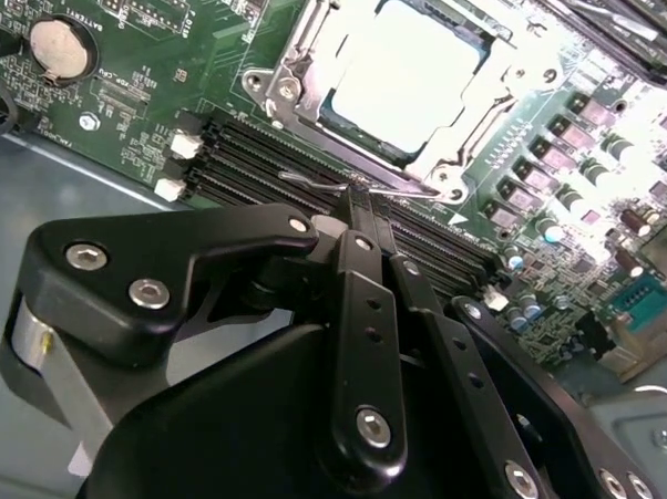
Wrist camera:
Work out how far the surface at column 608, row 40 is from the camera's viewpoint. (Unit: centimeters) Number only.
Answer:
15.2
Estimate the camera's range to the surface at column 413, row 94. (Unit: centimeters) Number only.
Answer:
15.8
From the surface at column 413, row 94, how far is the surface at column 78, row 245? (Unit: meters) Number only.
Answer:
0.125
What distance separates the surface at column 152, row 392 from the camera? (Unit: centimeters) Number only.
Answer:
6.8
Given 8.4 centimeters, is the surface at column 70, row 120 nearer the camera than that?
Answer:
nope
